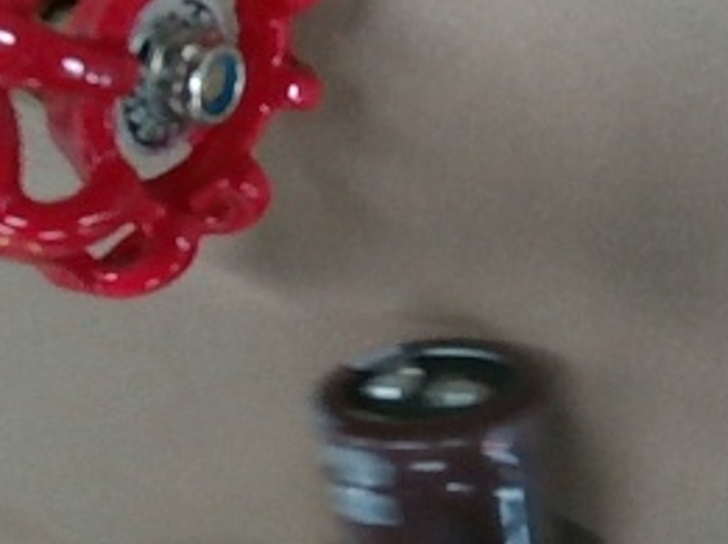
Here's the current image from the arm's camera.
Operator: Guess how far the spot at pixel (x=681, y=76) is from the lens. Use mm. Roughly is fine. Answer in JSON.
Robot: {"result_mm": 132}
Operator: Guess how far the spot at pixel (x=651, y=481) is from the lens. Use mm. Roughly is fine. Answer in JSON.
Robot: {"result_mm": 152}
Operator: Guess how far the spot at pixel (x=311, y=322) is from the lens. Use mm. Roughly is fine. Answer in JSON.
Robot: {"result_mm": 154}
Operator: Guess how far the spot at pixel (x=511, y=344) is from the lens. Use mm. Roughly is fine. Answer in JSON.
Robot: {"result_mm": 149}
